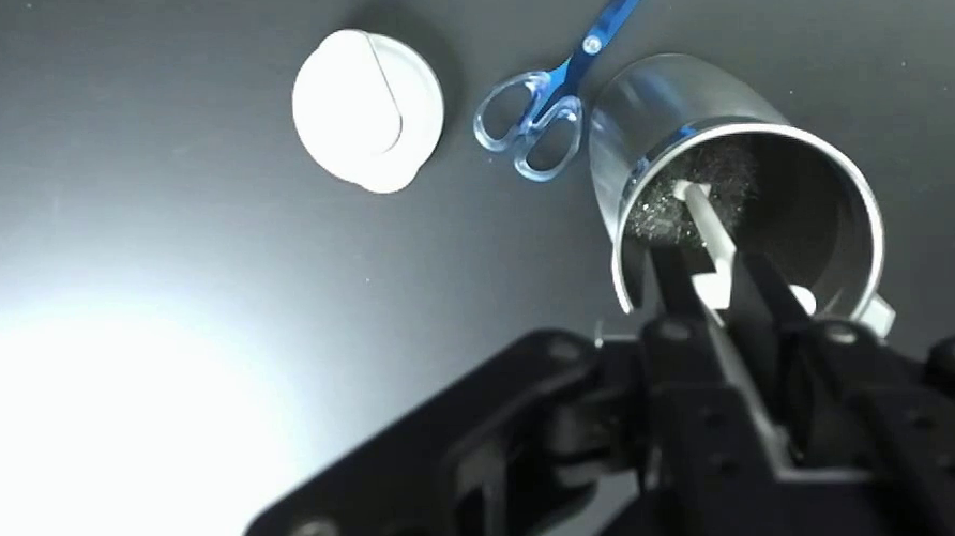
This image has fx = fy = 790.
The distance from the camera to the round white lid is 17.8 inches.
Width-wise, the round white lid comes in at 3.4 inches.
